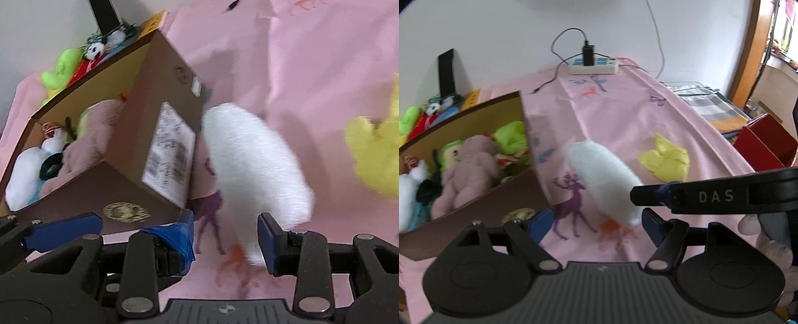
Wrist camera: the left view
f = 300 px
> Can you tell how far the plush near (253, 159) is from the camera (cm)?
22.1 cm
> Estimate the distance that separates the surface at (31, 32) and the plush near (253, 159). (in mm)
889 mm
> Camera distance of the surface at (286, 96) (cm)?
31.0 cm
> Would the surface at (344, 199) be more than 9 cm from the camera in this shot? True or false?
True
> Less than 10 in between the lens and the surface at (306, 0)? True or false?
False
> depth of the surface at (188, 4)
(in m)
0.652 m
